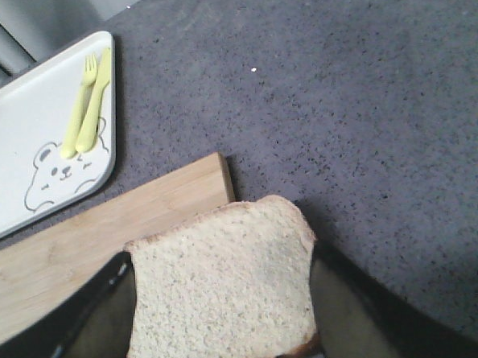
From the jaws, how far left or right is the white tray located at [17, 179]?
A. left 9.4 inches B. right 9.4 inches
A
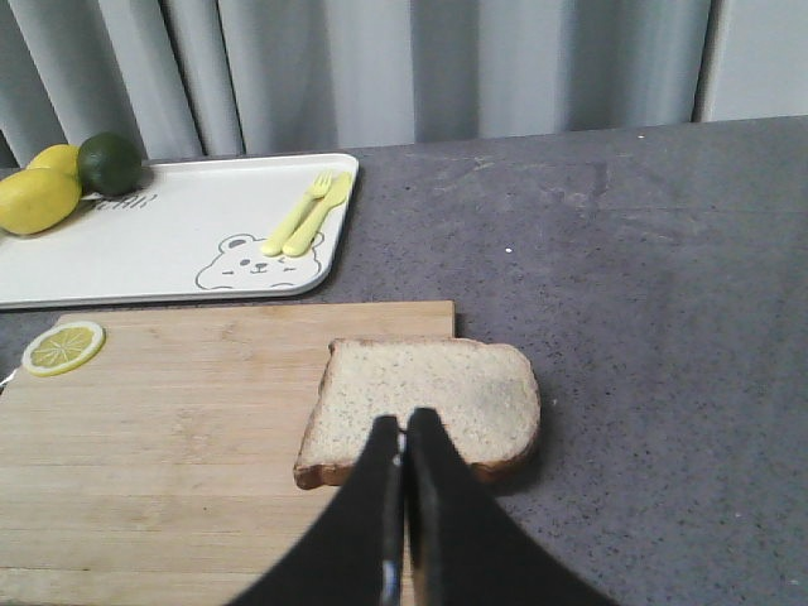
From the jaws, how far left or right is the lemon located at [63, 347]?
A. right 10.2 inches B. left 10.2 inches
B
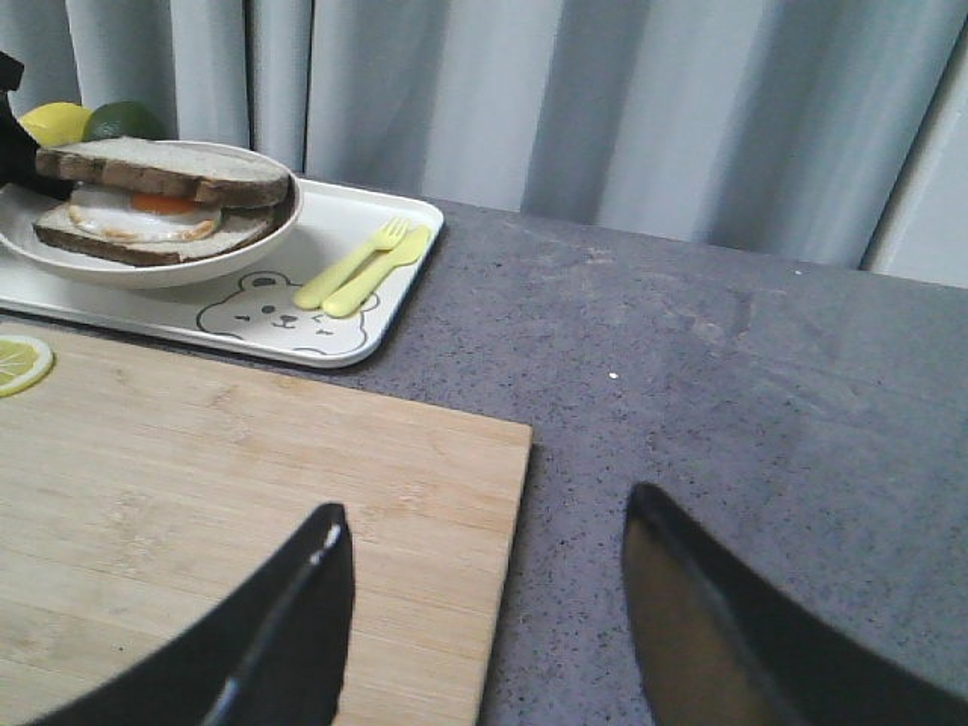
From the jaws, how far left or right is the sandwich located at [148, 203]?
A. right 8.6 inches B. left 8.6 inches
B
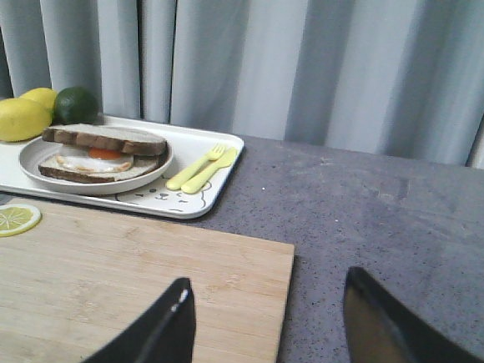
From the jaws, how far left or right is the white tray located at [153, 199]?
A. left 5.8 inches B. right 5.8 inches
A
